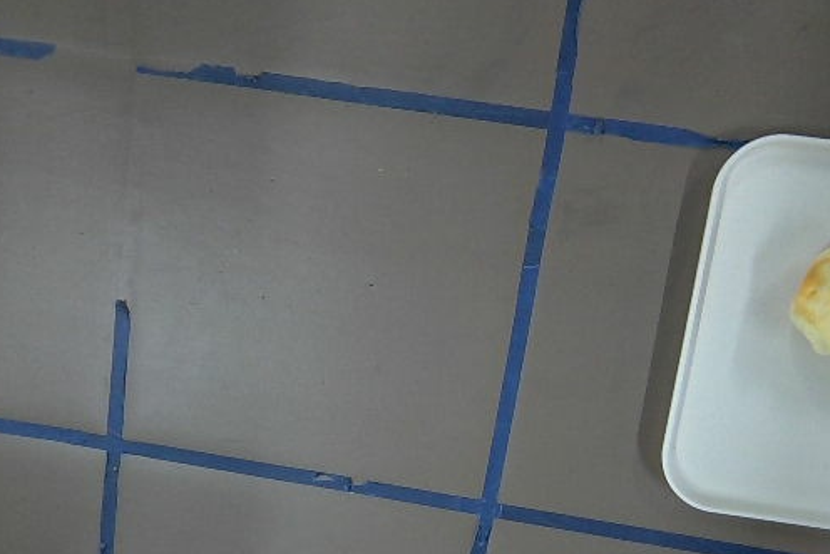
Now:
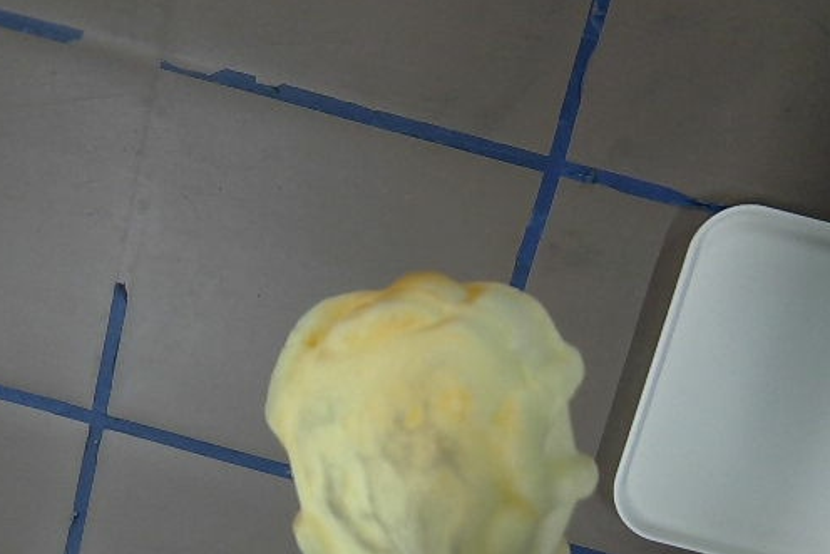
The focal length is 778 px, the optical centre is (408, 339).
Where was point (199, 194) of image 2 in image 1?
[191, 198]
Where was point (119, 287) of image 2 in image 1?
[120, 304]
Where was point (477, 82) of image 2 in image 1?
[465, 43]
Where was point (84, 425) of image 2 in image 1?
[101, 452]
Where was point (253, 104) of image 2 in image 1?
[235, 97]
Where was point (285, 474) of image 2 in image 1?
[312, 482]
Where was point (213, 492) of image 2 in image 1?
[240, 509]
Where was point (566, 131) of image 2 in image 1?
[566, 82]
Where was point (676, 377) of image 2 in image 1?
[717, 332]
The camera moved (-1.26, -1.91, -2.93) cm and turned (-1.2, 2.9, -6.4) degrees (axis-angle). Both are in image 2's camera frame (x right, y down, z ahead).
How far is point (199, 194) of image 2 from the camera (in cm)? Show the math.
Match in image 1: (191, 198)
Lens distortion: small
Without the rotation = (191, 198) rotated by (1.2, -2.9, 6.4) degrees = (165, 153)
Disparity in y = 153 − 194 = -41 px
Pixels from centre = 153 − 339 = -186 px
Depth = (focal length × move down − pixels from centre × move ahead) ÷ disparity = (778 × (-1.91) − (-186) × (-2.93)) ÷ (-41) = (-1485.98 − 544.98) ÷ (-41) = -2030.96 ÷ (-41) = 49.5 cm
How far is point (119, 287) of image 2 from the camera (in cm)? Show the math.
Match in image 1: (120, 304)
Lens distortion: small
Without the rotation = (120, 304) rotated by (1.2, -2.9, 6.4) degrees = (81, 252)
Disparity in x = 81 − 119 = -38 px
Pixels from centre = 81 − 408 = -327 px
Depth = (focal length × move right − pixels from centre × move ahead) ÷ disparity = (778 × (-1.26) − (-327) × (-2.93)) ÷ (-38) = (-980.28 − 958.11) ÷ (-38) = -1938.39 ÷ (-38) = 51.0 cm
